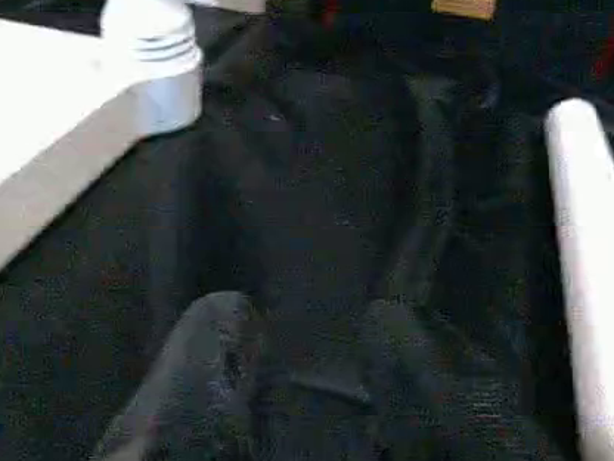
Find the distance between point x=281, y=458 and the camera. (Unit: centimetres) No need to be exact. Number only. 18
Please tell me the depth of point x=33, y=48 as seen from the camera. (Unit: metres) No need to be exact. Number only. 0.36
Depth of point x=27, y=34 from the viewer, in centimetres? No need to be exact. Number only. 36
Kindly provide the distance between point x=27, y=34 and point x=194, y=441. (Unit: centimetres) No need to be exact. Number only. 36
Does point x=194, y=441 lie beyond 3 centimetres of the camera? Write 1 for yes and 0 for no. 1
